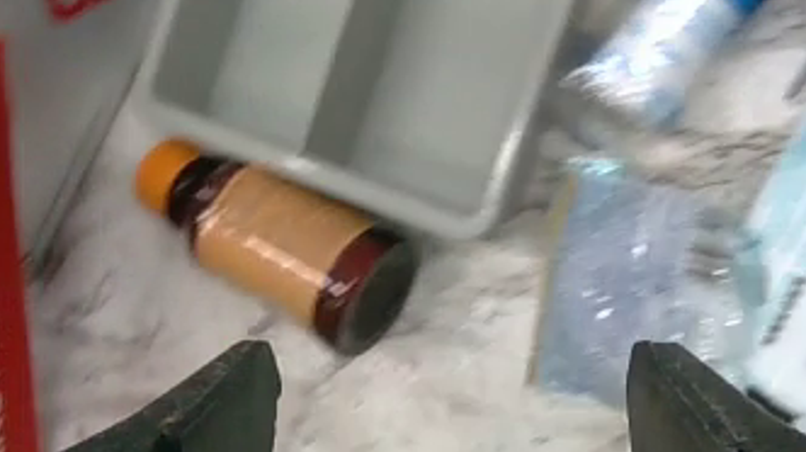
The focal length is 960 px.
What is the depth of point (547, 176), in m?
0.317
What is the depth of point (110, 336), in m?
0.375
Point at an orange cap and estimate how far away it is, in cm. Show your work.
Location: (163, 164)
Edge pixels: (142, 202), (180, 142)
Size in the image = √((180 − 142)² + (202 − 142)²) = 71 px
Real size ≈ 2.4 cm
Distance = focal length × real size ÷ size in the image = 960 × 2.4 ÷ 71 = 32.5 cm
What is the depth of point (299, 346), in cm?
34.6
